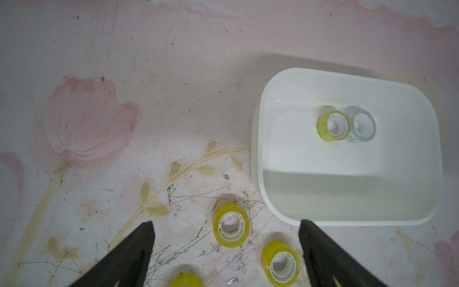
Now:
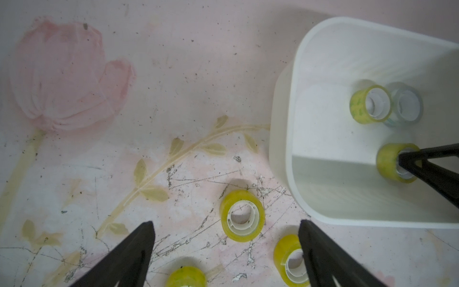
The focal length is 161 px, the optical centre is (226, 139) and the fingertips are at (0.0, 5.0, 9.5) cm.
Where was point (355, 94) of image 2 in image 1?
[320, 117]
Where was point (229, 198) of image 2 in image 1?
[220, 210]
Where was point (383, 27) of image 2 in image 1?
[327, 73]
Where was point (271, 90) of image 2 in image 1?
[251, 118]
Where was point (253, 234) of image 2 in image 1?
[241, 240]
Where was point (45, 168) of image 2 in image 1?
[68, 193]
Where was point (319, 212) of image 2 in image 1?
[289, 217]
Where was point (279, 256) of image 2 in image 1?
[265, 260]
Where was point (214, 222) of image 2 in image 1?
[208, 232]
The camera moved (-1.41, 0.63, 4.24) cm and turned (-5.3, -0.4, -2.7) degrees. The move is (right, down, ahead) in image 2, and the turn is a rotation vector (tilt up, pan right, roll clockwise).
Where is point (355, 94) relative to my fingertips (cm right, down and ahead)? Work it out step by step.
In image 1: (320, 117)
Lens distortion: small
Without the rotation = (320, 117) rotated by (5.3, 0.4, 2.7) degrees = (324, 106)
Shift in x = 324 - 355 = -31 px
Pixels from centre = 324 - 226 = 98 px
Depth = (focal length * move right - pixels from centre * move ahead) / shift = (161 * (-1.41) - 98 * 4.24) / (-31) = (-227.01 - 415.52) / (-31) = -642.53 / (-31) = 20.7 cm
Right of the camera: about 16.6 cm
Down from the camera: about -5.5 cm
From the fingertips = (right, down, depth) - fingertips = (16.6, -5.5, 20.7) - (0.0, 5.0, 9.5) = (16.6, -10.5, 11.2) cm
Between the fingers? no
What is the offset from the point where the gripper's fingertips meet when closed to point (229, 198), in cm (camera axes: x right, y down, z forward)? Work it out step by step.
In image 1: (220, 210)
Lens distortion: small, but non-square pixels can throw off triangulation
Depth: about 17.4 cm
Right of the camera: about 0.3 cm
Down from the camera: about 6.0 cm
From the fingertips = (right, down, depth) - fingertips = (0.3, 6.0, 17.4) - (0.0, 5.0, 9.5) = (0.3, 1.0, 7.9) cm
Between the fingers? no
